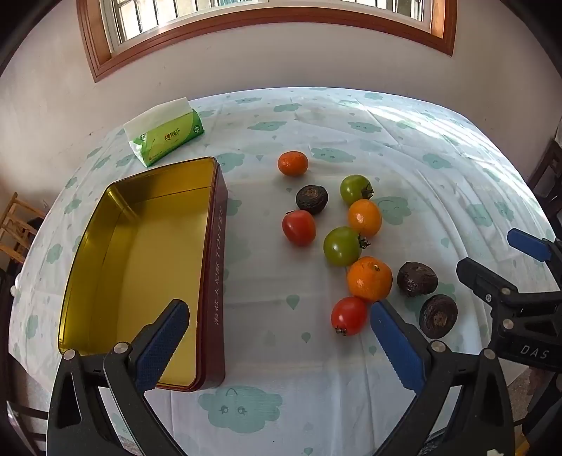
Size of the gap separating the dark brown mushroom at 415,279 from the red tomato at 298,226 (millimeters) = 87
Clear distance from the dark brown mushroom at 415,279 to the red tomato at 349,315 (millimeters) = 42
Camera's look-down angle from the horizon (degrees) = 53
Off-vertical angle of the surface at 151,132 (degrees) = 34
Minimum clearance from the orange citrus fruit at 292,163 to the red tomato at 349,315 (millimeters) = 166
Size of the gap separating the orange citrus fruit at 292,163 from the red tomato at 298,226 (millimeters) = 77
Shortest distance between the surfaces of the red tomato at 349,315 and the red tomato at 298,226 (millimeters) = 65
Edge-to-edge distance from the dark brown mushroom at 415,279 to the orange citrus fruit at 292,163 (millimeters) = 161
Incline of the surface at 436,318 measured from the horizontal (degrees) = 30
